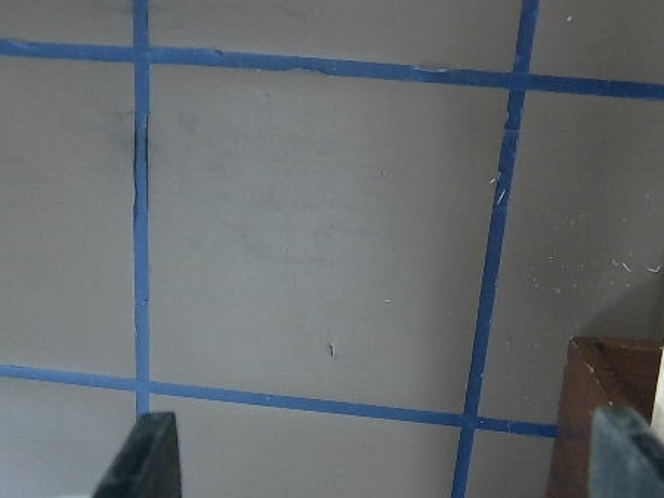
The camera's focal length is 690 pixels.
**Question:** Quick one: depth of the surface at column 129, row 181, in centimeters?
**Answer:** 46.4

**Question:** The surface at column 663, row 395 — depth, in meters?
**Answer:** 0.342

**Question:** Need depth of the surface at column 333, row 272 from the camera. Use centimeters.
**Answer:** 46.8

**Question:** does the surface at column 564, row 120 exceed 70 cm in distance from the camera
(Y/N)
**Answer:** N

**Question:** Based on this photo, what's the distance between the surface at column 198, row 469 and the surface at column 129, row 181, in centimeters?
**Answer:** 22.1

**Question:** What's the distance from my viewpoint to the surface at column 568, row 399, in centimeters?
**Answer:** 45.7

